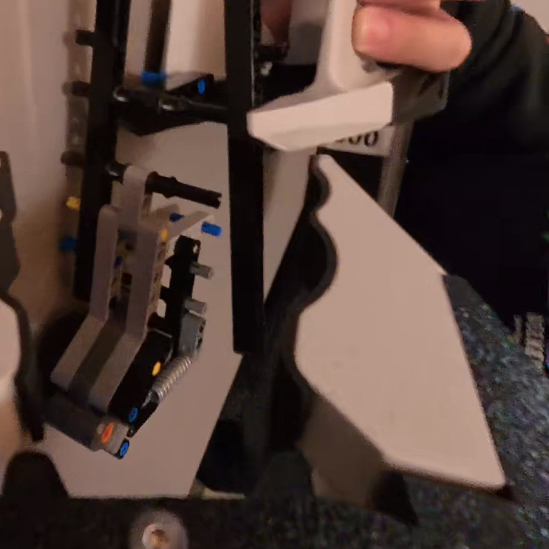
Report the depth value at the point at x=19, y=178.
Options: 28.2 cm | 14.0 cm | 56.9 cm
14.0 cm
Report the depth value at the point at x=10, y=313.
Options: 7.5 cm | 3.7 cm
7.5 cm
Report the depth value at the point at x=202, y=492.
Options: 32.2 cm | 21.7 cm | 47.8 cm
47.8 cm
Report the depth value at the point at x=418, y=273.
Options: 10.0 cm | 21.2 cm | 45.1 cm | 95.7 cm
10.0 cm
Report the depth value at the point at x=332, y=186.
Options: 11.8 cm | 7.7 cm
11.8 cm
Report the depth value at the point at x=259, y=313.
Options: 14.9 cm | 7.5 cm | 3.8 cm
14.9 cm
